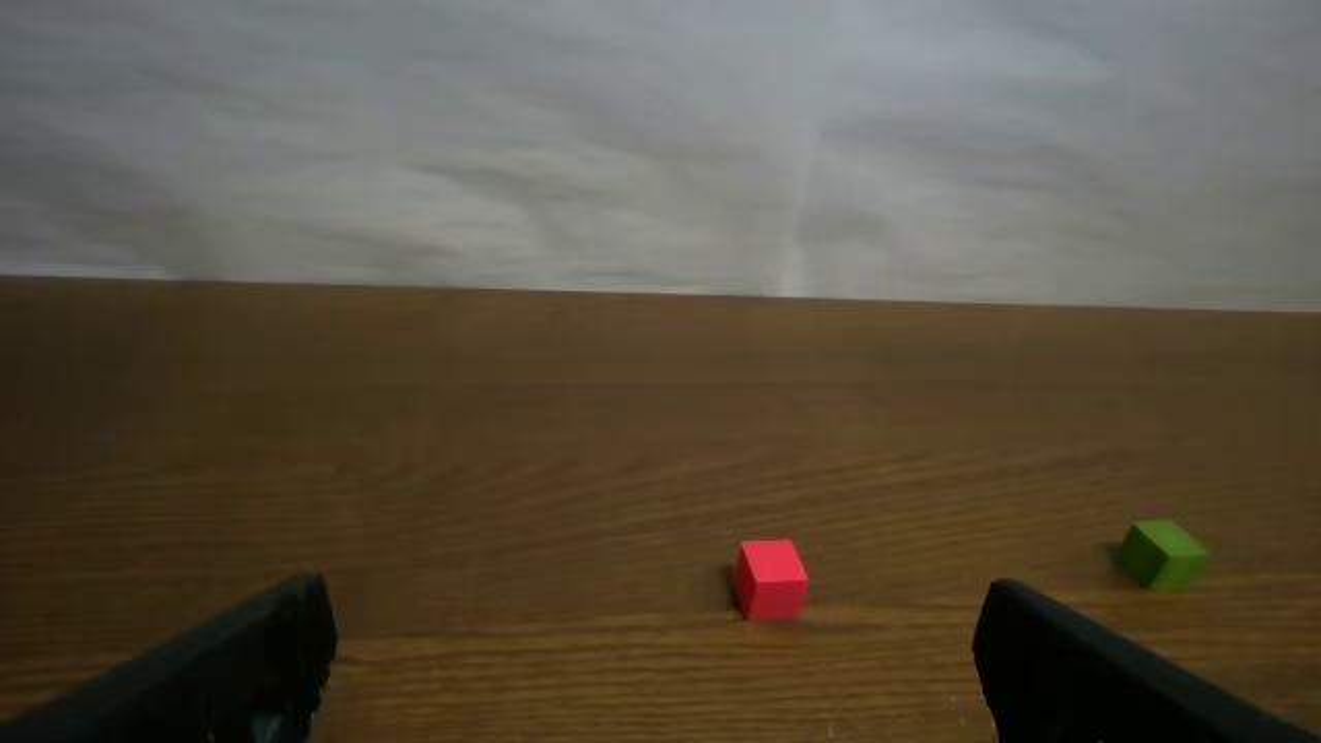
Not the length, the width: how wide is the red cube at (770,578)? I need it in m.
about 0.036 m
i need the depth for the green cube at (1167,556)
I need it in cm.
about 35.4 cm
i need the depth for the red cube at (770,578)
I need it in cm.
about 31.1 cm
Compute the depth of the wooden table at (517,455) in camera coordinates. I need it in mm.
about 414 mm
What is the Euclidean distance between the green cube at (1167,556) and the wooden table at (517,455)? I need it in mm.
about 366 mm
